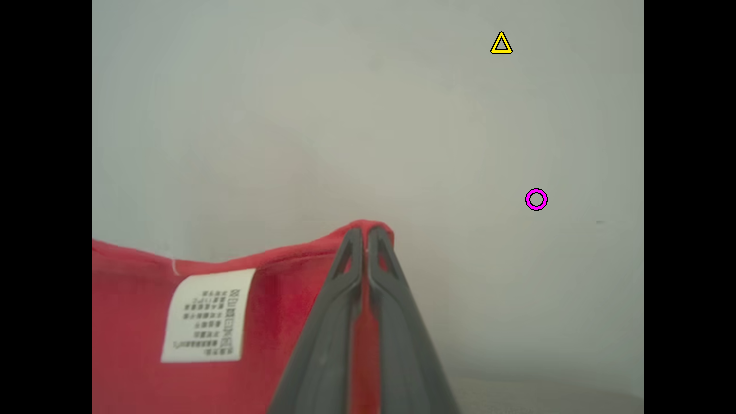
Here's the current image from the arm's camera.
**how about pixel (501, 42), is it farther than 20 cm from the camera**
Yes.

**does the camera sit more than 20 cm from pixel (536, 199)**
Yes.

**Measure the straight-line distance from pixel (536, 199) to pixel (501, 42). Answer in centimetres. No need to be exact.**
18 cm.

